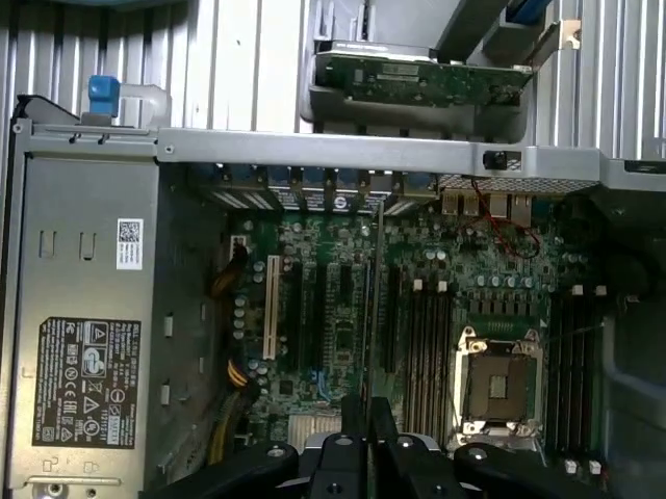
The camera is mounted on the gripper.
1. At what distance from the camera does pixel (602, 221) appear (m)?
0.360 m
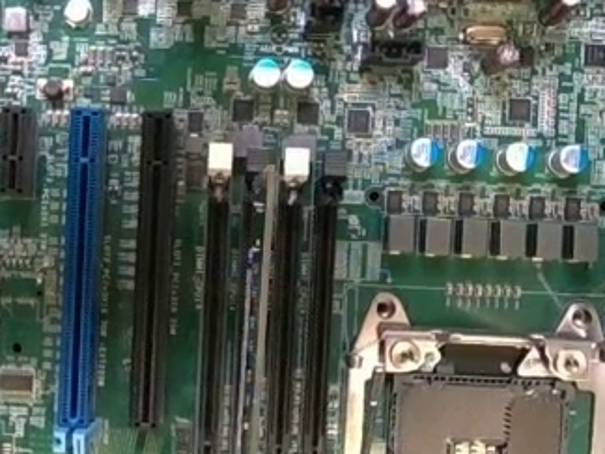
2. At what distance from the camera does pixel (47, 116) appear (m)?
0.209 m
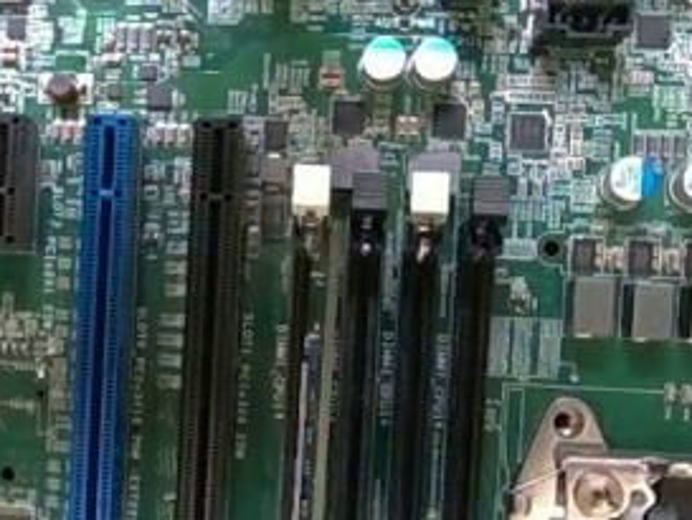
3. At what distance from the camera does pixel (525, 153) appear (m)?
0.196 m
